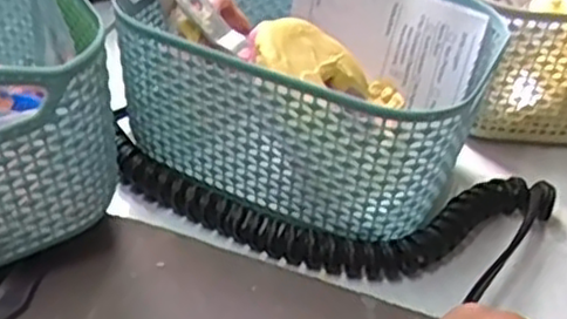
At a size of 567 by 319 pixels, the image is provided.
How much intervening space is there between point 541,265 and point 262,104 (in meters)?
0.149

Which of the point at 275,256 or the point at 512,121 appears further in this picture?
the point at 512,121

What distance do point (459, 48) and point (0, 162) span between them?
21.9cm

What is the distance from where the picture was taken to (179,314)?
0.321 metres

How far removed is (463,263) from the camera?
1.211 feet

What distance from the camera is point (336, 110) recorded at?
317 mm

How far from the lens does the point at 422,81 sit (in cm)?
40.9

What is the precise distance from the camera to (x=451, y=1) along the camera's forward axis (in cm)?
39.0

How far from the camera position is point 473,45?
0.386m

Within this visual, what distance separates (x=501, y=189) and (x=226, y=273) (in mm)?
142

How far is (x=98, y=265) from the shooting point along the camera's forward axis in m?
0.337

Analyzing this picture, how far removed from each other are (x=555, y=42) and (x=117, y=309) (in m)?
0.241

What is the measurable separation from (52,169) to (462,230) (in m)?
0.186

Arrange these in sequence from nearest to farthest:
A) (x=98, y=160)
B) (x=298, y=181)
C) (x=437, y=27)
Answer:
(x=98, y=160), (x=298, y=181), (x=437, y=27)

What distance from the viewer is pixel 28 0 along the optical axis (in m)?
0.404

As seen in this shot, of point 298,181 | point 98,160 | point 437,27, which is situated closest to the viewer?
point 98,160

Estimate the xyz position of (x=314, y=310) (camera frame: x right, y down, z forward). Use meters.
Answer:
(0.013, 0.062, 0.331)

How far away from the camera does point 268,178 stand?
356 millimetres

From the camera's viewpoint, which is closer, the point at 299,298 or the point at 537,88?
the point at 299,298

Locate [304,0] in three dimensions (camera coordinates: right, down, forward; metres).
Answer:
(0.011, -0.083, 0.427)

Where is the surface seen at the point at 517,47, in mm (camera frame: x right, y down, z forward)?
(113, -54, 397)

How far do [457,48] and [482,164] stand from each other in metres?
0.070
